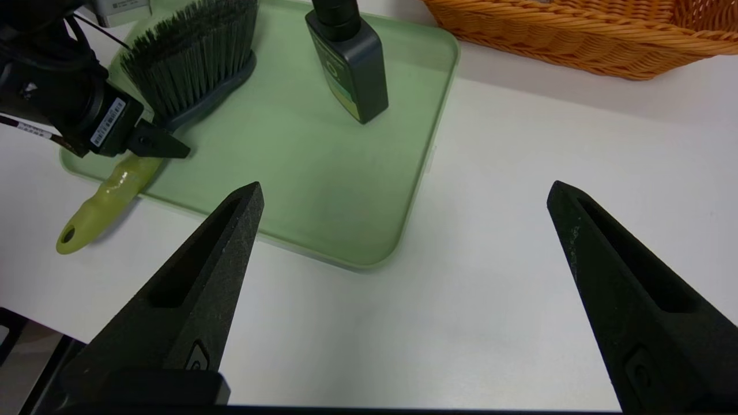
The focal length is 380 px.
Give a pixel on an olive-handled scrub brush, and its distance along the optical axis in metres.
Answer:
(172,80), 0.349 metres

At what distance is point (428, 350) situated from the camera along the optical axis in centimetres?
31.1

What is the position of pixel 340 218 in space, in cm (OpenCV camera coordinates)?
(-3.0, 0.8, 35.3)

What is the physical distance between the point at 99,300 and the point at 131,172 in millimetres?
126

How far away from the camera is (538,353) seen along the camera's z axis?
0.991ft

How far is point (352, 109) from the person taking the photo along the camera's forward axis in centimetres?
36.4

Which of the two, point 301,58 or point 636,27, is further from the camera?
point 301,58

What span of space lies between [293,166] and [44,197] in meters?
0.27

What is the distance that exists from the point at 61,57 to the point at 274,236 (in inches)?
8.07

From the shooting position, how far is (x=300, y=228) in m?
0.35

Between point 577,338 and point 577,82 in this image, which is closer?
point 577,338

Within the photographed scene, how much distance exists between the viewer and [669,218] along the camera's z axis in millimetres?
324

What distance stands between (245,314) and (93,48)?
0.39 m

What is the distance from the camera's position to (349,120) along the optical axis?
385 millimetres

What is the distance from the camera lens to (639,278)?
8.2 centimetres

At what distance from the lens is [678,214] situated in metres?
0.33

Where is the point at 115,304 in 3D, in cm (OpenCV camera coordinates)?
(-24.3, 8.9, 35.0)
